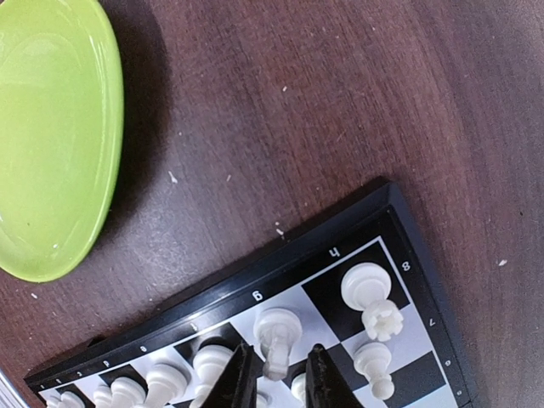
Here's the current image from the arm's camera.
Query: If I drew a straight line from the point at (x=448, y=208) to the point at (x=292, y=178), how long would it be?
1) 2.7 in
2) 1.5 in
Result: 1)
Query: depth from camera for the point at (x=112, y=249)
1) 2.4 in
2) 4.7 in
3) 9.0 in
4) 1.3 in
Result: 2)
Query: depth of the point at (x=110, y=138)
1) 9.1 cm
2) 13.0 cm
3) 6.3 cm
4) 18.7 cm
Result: 1)
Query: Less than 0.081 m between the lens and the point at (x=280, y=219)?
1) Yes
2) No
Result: 2)
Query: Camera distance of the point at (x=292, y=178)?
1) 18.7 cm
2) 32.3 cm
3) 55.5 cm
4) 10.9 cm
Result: 4)
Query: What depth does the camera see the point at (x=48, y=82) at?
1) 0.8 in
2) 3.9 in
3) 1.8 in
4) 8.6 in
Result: 2)
